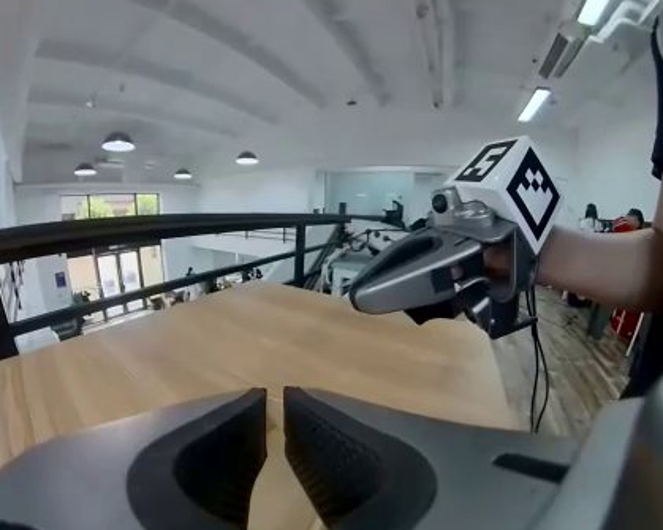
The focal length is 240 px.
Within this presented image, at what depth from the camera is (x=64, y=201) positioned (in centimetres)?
348.1

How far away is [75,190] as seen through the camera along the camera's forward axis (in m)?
3.683

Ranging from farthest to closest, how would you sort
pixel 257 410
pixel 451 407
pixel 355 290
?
1. pixel 451 407
2. pixel 355 290
3. pixel 257 410

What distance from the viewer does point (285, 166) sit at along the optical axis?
5967 mm

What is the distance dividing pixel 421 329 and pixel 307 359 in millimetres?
320

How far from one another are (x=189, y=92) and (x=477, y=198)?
207.36 inches

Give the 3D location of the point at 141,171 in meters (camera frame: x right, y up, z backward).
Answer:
(-4.890, 2.585, -4.859)

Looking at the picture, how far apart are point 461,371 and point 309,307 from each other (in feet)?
1.380

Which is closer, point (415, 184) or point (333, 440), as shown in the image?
point (333, 440)

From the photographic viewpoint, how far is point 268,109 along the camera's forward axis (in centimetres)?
498.5

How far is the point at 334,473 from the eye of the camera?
6.6 cm

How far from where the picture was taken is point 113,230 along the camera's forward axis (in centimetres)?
44.9

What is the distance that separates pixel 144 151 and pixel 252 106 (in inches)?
123.06

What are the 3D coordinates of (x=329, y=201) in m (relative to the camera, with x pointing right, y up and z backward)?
(-0.012, 1.642, -6.191)

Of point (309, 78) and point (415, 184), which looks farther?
point (415, 184)

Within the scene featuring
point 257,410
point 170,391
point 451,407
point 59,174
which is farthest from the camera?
point 59,174

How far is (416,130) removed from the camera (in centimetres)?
492.3

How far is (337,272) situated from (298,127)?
5.457 m

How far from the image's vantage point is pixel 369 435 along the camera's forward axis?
6.2 centimetres

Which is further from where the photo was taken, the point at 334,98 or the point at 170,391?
the point at 334,98

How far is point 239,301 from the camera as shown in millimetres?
678

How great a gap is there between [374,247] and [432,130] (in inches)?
192.50

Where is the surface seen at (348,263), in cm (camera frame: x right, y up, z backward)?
(10.2, 0.9, -141.0)
